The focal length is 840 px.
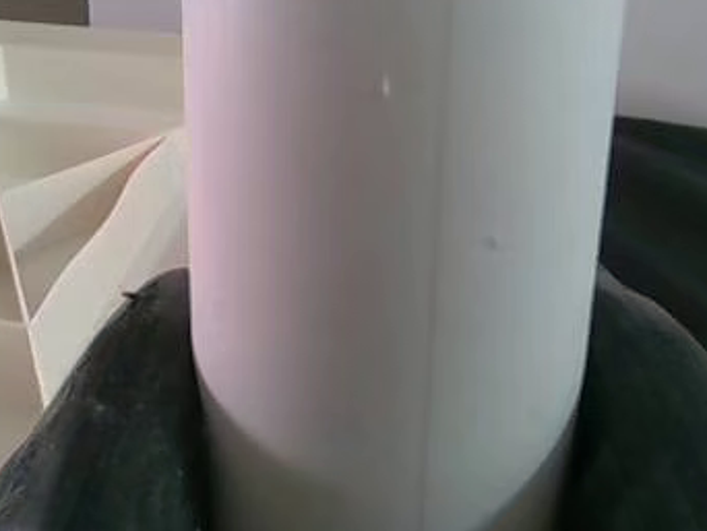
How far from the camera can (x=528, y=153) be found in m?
0.06

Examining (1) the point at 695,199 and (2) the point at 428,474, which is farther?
(1) the point at 695,199

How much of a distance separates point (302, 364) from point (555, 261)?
0.02 meters

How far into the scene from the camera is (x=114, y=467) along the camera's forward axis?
0.06 m

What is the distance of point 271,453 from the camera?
0.213 feet

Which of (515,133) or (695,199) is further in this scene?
(695,199)

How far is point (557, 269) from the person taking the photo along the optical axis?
63 mm

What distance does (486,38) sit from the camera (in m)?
0.06

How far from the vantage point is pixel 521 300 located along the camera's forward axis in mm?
62

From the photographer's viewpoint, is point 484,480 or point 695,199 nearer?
point 484,480

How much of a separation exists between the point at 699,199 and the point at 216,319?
1.497ft

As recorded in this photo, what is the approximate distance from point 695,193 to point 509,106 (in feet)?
1.51

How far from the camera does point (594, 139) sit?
63mm

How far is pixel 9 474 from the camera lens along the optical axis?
0.204 ft

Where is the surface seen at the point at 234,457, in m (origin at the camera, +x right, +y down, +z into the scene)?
(-0.010, 0.015, 0.067)

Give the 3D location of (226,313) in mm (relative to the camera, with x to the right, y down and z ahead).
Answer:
(-10, 4, 65)

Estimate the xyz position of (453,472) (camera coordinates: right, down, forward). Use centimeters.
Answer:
(0.7, 1.5, 6.3)

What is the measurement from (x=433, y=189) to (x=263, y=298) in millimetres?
15

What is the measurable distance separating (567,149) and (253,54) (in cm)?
2.4

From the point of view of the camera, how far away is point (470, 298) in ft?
0.20

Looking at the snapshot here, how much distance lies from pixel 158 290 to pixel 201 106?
21 millimetres
